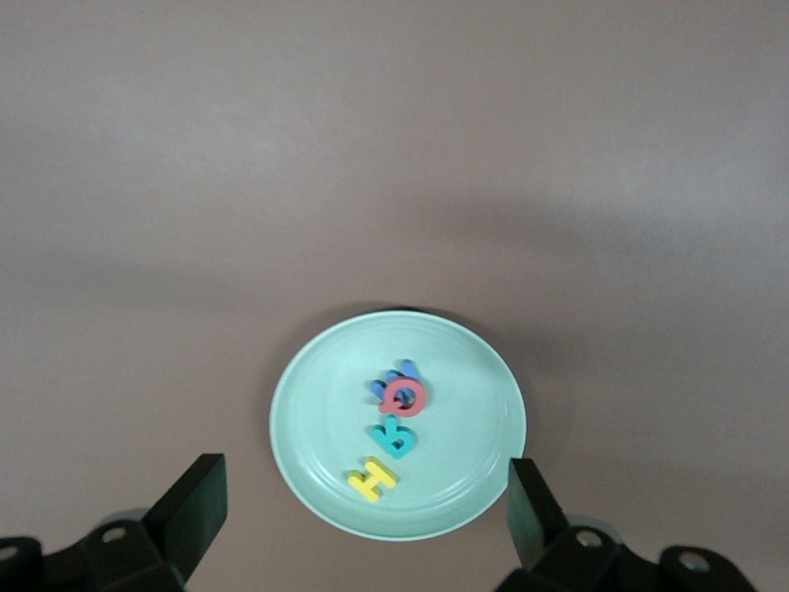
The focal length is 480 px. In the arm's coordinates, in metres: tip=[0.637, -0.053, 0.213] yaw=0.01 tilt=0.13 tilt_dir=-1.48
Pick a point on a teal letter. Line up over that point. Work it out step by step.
Teal letter: pixel (392, 435)
Spot straight below the gripper: (381, 323)
Error right in the picture ≈ 0.006 m
Error up in the picture ≈ -0.095 m
Picture right, in the arm's axes = (cos(yaw), sin(yaw)) = (cos(0.01), sin(0.01)) = (1.000, 0.010)
Picture up, in the arm's axes = (-sin(yaw), cos(yaw)) = (-0.010, 1.000)
Move = error right * picture right + error up * picture up = 0.006 * (1.000, 0.010) + (-0.095) * (-0.010, 1.000) = (0.007, -0.095) m
Goal = tip + move = (0.637, -0.053) + (0.007, -0.095) = (0.644, -0.148) m
Distance to move = sqrt(0.007^2 + (-0.095)^2) = 0.095 m
Lined up before the move (within 0.02 m)? 0.095 >= 0.02, so no
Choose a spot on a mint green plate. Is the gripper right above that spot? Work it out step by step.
Mint green plate: pixel (322, 418)
Spot straight below the gripper: (381, 323)
Error right in the picture ≈ -0.052 m
Error up in the picture ≈ -0.081 m
Picture right, in the arm's axes = (cos(yaw), sin(yaw)) = (cos(0.01), sin(0.01)) = (1.000, 0.010)
Picture up, in the arm's axes = (-sin(yaw), cos(yaw)) = (-0.010, 1.000)
Move = error right * picture right + error up * picture up = -0.052 * (1.000, 0.010) + (-0.081) * (-0.010, 1.000) = (-0.051, -0.082) m
Goal = tip + move = (0.637, -0.053) + (-0.051, -0.082) = (0.586, -0.135) m
Distance to move = sqrt((-0.051)^2 + (-0.082)^2) = 0.097 m
Lined up (within 0.02 m)? 0.097 >= 0.02, so no
